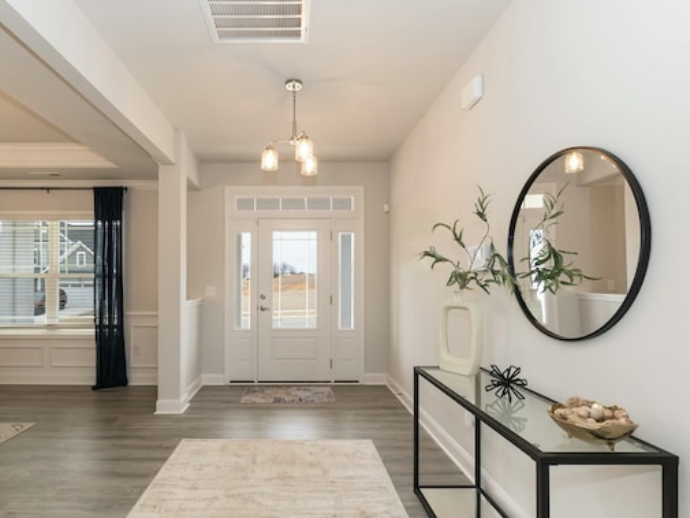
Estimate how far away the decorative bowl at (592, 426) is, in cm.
133.7
